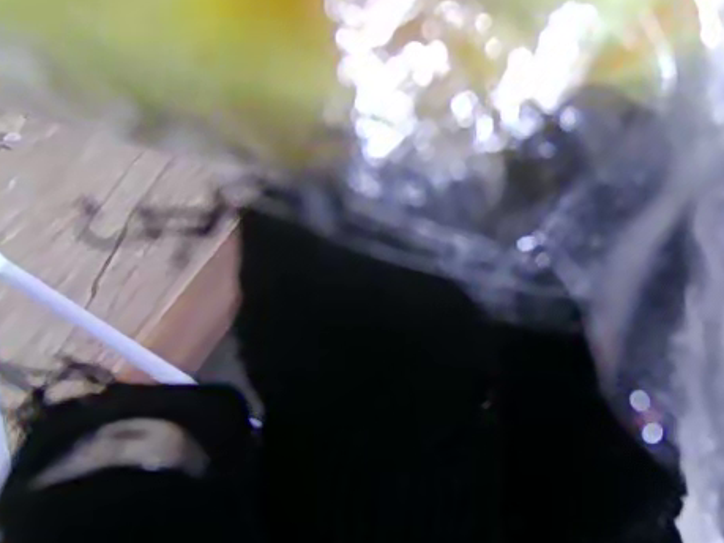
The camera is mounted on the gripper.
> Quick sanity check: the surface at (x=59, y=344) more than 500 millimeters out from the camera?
Nope.
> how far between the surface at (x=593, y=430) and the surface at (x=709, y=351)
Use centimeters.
About 1.5 centimeters.
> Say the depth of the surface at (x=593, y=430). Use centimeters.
About 9.0 centimeters.
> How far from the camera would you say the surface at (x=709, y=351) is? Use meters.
About 0.088 meters.
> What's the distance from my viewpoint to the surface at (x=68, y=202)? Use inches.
About 12.1 inches.
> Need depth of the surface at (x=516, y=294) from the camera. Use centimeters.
About 9.0 centimeters.
